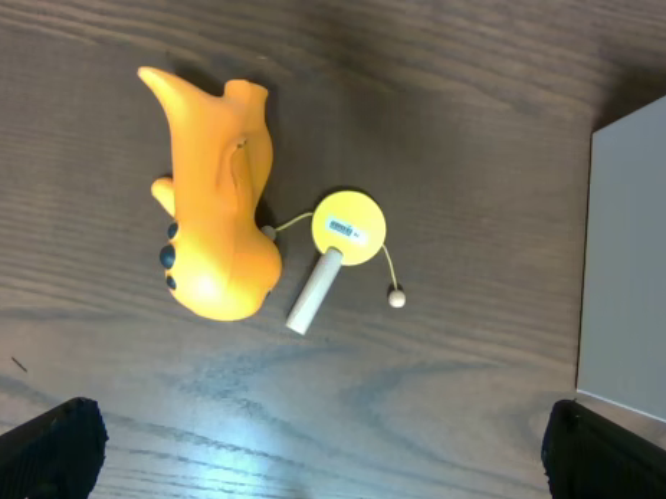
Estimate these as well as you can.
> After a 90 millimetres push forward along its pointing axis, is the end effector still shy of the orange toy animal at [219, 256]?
Yep.
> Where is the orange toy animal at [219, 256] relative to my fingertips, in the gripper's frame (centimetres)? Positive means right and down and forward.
[-5.2, 3.8, 15.6]
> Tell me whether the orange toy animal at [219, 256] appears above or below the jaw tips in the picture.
Above.
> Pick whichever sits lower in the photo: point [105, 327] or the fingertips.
The fingertips.
